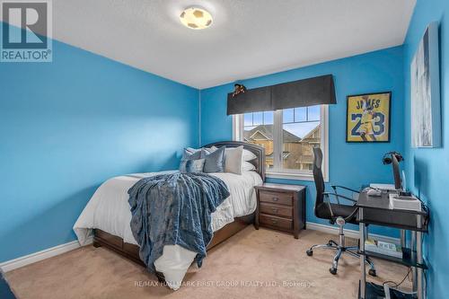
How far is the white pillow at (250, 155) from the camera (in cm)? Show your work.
Edge pixels: (242, 156), (257, 156)
Real size ≈ 25.1 cm
Apparent size = 257 − 242 = 15 px
Focal length ≈ 210 px
Depth = focal length × real size / apparent size = 210 × 25.1 / 15 = 351.4 cm
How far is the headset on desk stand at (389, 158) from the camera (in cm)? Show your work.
Edge pixels: (382, 160), (402, 155)
Real size ≈ 21.9 cm
Apparent size = √((402 − 382)² + (160 − 155)²) = 21 px
Depth = focal length × real size / apparent size = 210 × 21.9 / 21 = 219.0 cm
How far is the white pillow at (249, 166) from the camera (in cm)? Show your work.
Edge pixels: (241, 166), (255, 166)
Real size ≈ 22.6 cm
Apparent size = 255 − 241 = 14 px
Depth = focal length × real size / apparent size = 210 × 22.6 / 14 = 339.0 cm
